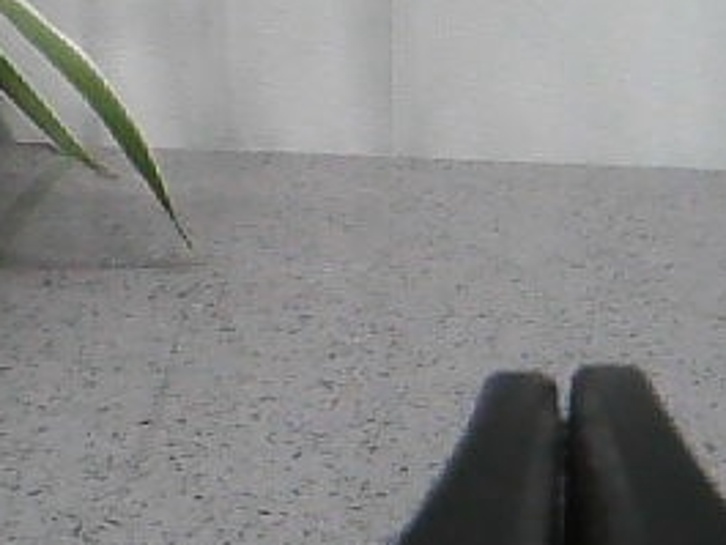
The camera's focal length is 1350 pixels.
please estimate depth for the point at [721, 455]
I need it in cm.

approx. 38.5 cm

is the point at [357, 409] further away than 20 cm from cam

yes

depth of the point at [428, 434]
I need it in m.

approx. 0.401 m

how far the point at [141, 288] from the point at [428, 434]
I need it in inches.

approx. 5.8 in

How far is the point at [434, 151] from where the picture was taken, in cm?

approx. 65.2 cm

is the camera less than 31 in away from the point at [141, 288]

yes

